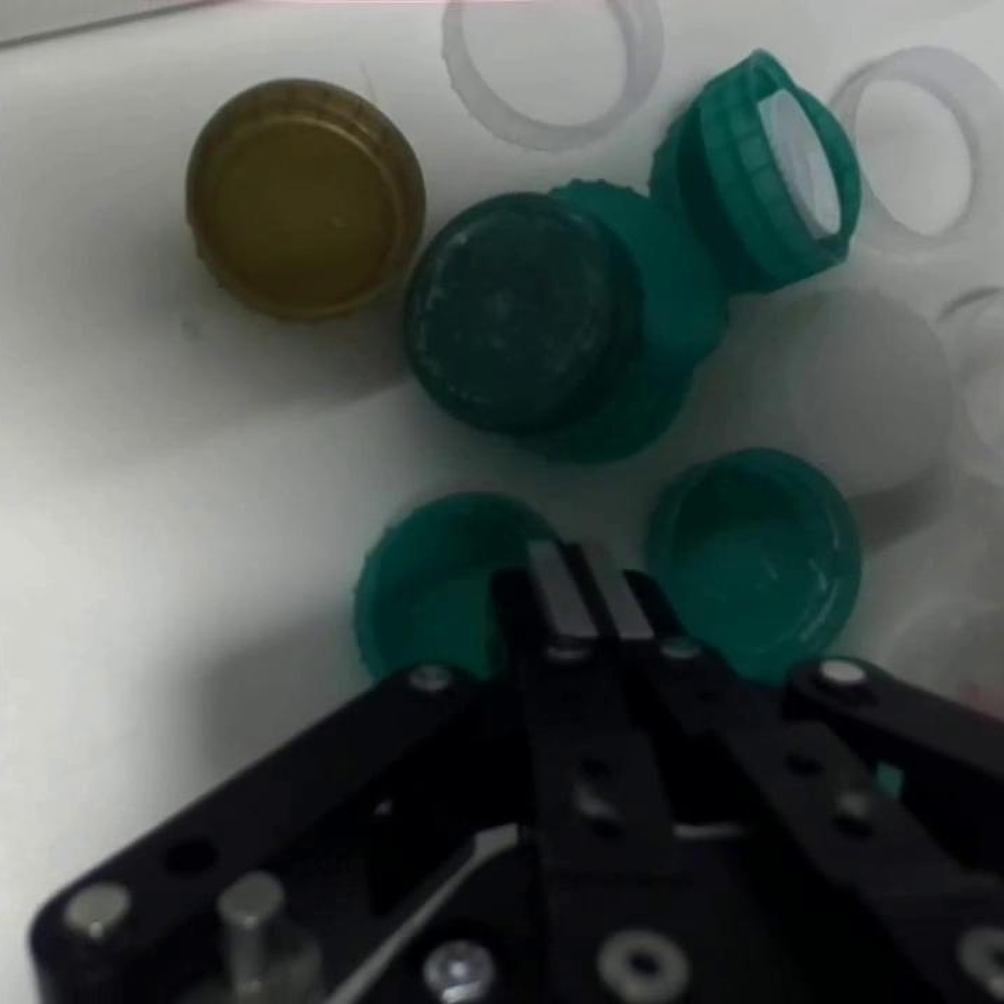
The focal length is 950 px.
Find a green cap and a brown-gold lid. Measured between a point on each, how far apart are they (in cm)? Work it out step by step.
Green cap: at (721, 190), depth ≈ 16.5 cm
Brown-gold lid: at (307, 197), depth ≈ 16.3 cm
Offset in the image plane ≈ 7.2 cm
Depth offset = 16.5 − 16.3 = 0.2 cm
Distance = √(offset in the image plane² + depth offset²) = √(7.2² + 0.2²) = 7.2 cm
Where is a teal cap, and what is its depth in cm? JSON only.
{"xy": [753, 548], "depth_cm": 18.1}
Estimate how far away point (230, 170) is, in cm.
16.0
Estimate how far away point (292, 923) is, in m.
0.092
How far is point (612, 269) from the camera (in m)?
0.149
